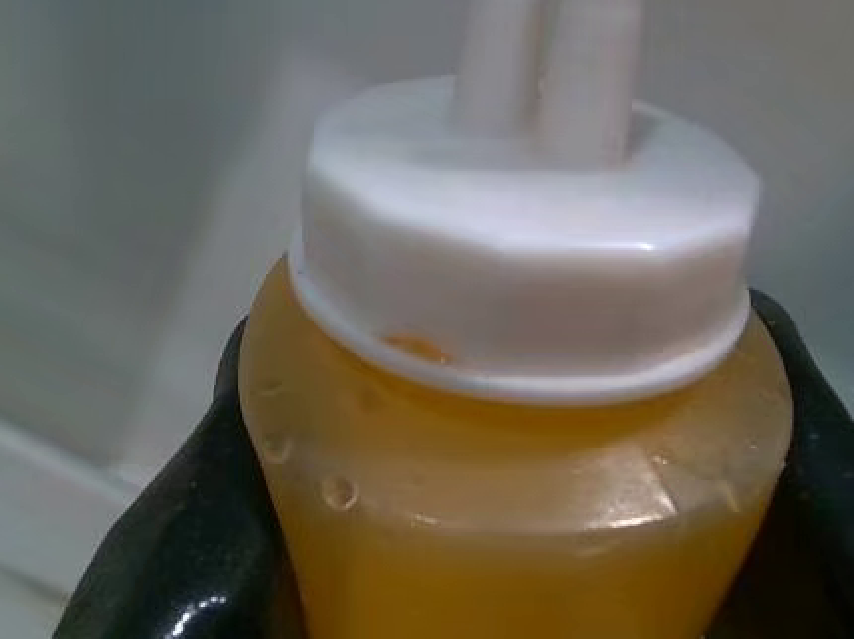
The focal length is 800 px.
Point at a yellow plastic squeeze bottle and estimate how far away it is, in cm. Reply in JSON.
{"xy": [517, 391], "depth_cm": 5.6}
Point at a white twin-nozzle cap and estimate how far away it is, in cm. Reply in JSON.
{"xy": [523, 241], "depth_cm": 5.3}
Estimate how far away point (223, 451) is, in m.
0.06
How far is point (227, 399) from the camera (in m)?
0.07
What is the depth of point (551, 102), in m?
0.06
